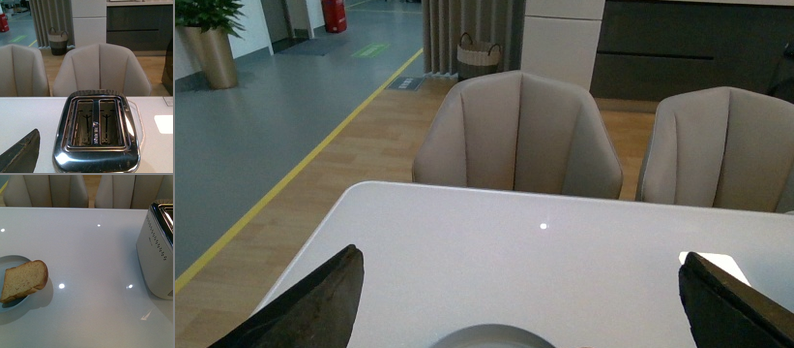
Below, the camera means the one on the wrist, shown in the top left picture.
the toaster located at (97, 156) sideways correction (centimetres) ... left by 0.4
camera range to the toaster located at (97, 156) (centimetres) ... 27.3
